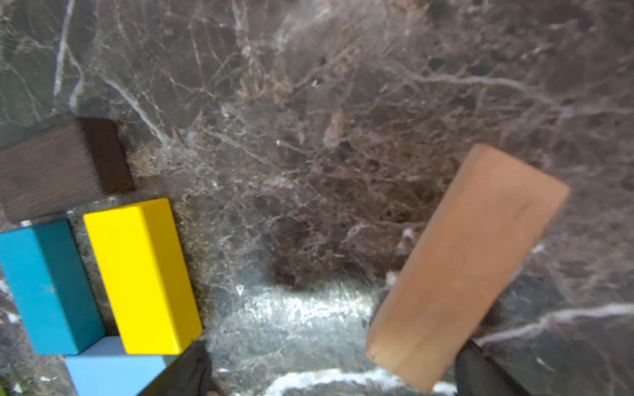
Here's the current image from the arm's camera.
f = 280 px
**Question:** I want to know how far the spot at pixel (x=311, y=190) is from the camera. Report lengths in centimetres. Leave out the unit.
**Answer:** 10.4

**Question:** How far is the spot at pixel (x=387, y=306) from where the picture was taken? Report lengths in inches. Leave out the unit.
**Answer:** 3.5

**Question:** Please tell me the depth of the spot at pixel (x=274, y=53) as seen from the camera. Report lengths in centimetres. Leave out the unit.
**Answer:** 9.9

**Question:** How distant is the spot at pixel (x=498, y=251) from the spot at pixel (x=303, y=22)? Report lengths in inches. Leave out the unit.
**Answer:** 3.5

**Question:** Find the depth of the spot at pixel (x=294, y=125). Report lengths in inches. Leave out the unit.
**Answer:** 4.0

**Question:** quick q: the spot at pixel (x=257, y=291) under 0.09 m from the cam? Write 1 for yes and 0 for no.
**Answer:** 0

